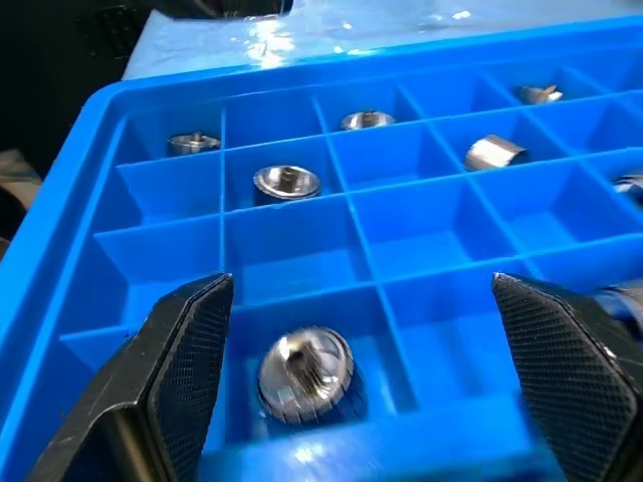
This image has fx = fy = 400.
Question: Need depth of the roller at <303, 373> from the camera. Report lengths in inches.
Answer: 5.1 in

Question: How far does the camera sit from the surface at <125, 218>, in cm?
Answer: 18.2 cm

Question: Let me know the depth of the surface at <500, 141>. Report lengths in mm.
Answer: 186 mm

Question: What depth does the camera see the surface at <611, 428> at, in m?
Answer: 0.063 m

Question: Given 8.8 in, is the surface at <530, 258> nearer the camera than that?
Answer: yes

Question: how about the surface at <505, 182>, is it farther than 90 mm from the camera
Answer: yes

